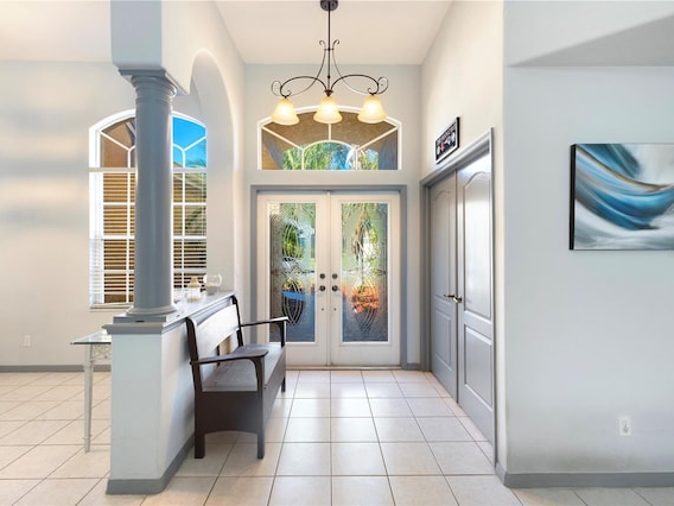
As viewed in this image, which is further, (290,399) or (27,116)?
(27,116)

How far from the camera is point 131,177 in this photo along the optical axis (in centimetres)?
434

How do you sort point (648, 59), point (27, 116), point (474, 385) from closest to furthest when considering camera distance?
point (648, 59)
point (474, 385)
point (27, 116)

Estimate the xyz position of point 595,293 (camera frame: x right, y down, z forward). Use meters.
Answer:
(1.56, 0.25, 2.22)

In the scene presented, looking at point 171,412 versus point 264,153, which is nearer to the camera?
point 171,412

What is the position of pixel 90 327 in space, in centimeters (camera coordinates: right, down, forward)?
(-286, 86, 415)

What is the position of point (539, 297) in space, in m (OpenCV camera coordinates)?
(1.22, 0.27, 2.21)

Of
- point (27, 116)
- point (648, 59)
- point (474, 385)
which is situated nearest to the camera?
point (648, 59)

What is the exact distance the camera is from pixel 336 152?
436 cm

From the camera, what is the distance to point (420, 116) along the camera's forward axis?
13.8ft

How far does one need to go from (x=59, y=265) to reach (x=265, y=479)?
11.7 ft

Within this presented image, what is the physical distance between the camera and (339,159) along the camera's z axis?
14.2 feet

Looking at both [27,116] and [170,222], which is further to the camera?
[27,116]

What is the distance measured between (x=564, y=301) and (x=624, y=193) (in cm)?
73

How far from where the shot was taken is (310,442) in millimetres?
2648

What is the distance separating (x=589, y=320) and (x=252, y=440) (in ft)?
7.96

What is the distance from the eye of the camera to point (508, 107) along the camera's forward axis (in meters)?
2.20

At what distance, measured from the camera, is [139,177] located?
2.25m

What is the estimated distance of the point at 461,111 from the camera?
2.94 meters

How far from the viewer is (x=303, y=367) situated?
4.31 metres

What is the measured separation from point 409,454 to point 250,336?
2.28m

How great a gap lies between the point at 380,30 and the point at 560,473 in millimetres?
3876

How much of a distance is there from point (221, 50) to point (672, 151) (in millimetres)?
3486
